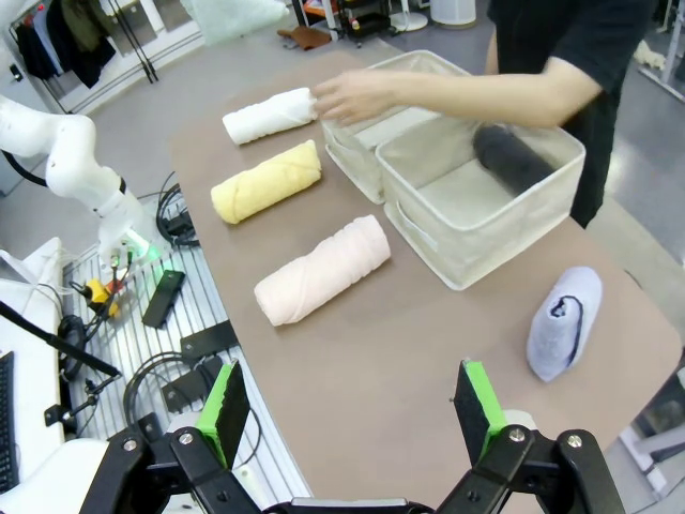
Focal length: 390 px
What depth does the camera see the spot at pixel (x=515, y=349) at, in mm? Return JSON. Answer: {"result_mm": 514}
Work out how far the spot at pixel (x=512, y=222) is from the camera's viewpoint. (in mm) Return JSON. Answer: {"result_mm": 508}
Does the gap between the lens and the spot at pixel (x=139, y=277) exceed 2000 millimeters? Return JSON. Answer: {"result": false}
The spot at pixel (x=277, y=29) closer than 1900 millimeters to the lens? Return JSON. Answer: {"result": false}
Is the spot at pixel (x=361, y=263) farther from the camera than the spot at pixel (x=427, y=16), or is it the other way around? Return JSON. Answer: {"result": "spot at pixel (x=427, y=16)"}
